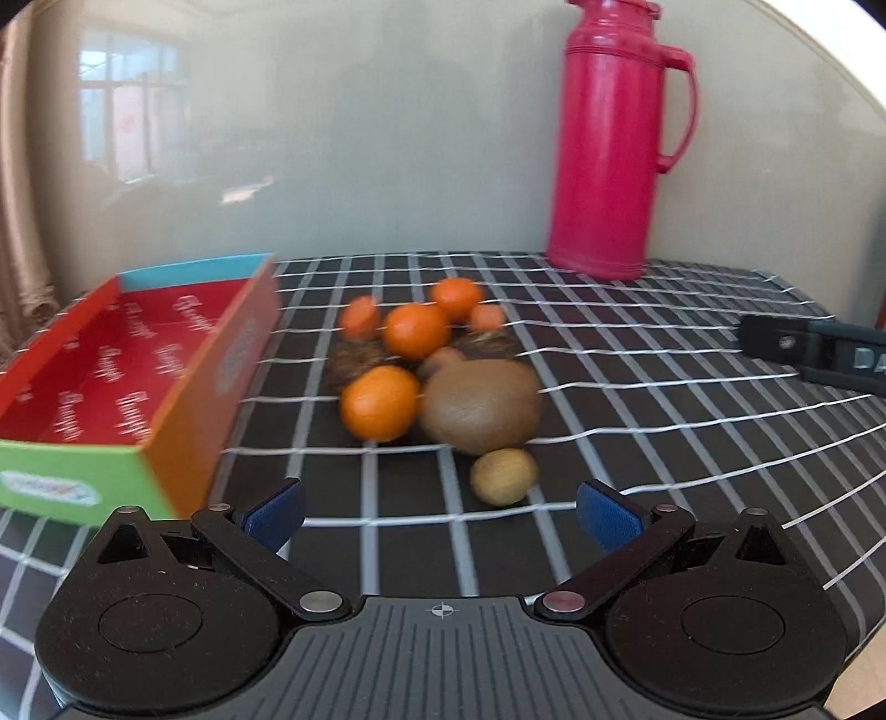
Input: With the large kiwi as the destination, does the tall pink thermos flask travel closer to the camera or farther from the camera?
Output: Closer.
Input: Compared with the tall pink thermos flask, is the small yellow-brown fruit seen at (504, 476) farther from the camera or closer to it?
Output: Closer.
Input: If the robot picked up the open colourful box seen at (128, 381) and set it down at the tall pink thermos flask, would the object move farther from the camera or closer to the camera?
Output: Farther.
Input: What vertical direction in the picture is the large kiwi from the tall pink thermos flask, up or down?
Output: Down.
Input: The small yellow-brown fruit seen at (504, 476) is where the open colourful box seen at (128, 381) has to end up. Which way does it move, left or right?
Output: Right.
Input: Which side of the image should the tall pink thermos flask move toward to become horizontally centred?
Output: Left.
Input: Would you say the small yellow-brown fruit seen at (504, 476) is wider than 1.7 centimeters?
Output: Yes.
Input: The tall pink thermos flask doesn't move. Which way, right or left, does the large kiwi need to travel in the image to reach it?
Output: Right.
